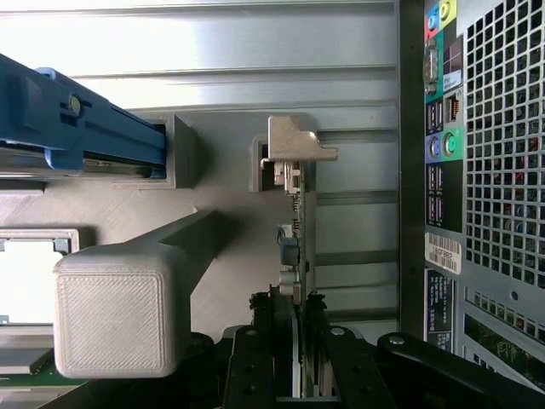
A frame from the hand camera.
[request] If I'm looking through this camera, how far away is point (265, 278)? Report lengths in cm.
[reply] 21.9 cm.
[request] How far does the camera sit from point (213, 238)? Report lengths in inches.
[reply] 8.0 in.
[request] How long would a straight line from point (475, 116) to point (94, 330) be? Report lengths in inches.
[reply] 6.7 in.
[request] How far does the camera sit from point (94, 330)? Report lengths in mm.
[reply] 73 mm.
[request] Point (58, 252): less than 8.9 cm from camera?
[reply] No.
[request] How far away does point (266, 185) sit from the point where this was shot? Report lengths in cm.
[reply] 18.6 cm.
